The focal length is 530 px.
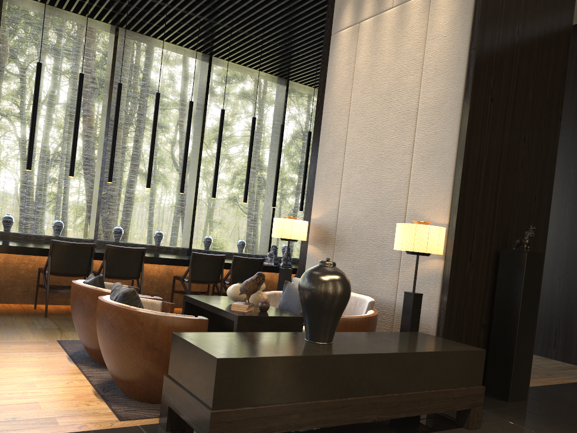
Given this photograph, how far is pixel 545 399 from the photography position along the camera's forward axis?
14.2 ft

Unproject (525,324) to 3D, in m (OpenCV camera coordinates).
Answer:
(1.91, 0.87, 4.17)

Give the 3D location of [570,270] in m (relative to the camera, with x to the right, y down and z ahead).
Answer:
(3.43, 0.65, 6.34)

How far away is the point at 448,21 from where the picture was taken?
4.50 meters

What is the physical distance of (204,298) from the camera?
4440 mm

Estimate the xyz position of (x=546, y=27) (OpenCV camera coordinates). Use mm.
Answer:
(2241, -1630, 4674)

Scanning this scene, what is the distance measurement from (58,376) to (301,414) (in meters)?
1.87

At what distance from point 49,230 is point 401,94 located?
17.6 metres

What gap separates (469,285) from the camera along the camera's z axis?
4228 mm

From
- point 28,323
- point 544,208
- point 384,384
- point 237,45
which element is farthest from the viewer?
point 237,45

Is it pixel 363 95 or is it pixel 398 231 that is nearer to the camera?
pixel 398 231

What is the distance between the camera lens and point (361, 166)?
520 centimetres

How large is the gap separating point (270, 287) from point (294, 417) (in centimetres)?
546

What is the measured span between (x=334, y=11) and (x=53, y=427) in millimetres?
4976

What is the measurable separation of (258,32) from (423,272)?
4761 millimetres

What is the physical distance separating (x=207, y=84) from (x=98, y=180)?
235 centimetres

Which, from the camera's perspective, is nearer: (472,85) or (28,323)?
(472,85)

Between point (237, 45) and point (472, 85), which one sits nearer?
point (472, 85)

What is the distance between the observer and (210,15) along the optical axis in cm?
772

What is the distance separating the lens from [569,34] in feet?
16.0

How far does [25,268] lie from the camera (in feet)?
20.3

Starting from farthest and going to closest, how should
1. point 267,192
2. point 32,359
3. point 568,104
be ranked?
1. point 267,192
2. point 568,104
3. point 32,359

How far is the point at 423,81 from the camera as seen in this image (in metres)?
4.65
